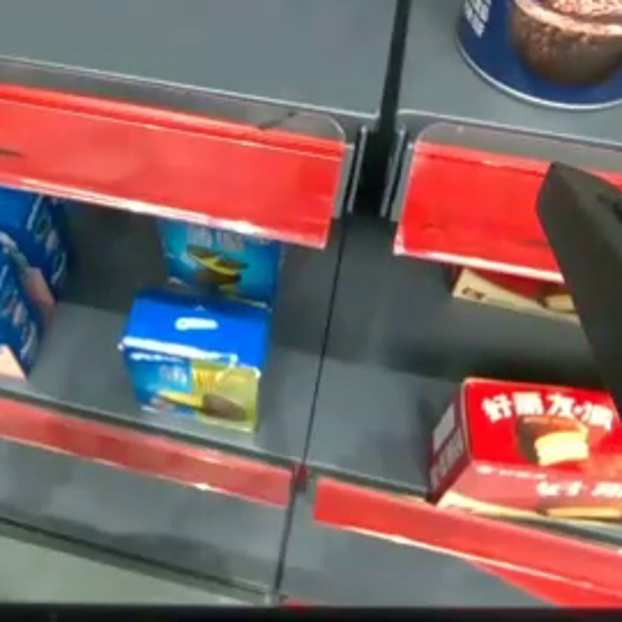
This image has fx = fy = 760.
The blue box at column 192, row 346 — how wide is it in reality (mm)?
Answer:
Roughly 97 mm
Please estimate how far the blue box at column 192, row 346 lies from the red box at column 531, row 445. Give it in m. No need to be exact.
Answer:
Roughly 0.23 m
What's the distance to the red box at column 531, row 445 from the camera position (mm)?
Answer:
Roughly 483 mm
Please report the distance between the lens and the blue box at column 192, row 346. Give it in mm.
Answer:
Roughly 510 mm
